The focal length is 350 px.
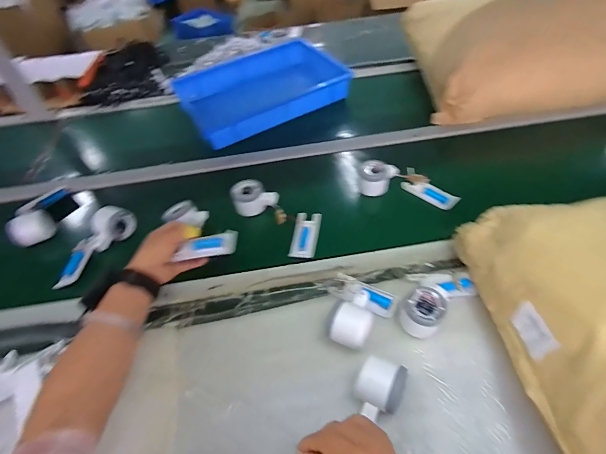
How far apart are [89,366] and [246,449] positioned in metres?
0.223

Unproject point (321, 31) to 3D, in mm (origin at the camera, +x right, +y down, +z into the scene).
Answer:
(72, -724, 1282)

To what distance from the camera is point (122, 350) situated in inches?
18.66

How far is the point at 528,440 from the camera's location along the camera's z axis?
405mm

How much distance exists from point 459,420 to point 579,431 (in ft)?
0.432

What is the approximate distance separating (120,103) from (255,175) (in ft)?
1.828

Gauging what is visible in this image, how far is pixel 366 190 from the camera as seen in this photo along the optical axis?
0.704m

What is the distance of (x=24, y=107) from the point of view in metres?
1.072

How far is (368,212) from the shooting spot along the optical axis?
811 millimetres

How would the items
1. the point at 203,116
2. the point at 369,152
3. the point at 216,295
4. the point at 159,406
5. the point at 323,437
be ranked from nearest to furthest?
1. the point at 323,437
2. the point at 159,406
3. the point at 216,295
4. the point at 369,152
5. the point at 203,116

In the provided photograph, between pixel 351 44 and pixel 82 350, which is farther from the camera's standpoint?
pixel 351 44

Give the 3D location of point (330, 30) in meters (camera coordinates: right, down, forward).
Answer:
(0.105, -0.732, 1.288)

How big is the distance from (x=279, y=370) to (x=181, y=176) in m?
0.517

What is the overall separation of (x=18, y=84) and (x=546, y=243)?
1.372 metres

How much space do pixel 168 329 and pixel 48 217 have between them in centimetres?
39.1

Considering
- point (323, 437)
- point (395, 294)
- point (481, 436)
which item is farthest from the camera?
point (395, 294)

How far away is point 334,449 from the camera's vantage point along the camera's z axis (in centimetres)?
34.0

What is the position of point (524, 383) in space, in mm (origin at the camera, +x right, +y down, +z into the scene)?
(269, 189, 408)

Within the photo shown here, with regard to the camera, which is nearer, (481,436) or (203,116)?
(481,436)

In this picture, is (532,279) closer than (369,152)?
Yes

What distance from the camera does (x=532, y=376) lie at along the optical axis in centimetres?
40.2

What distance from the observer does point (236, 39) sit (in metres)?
1.124

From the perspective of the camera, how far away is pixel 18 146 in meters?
1.171
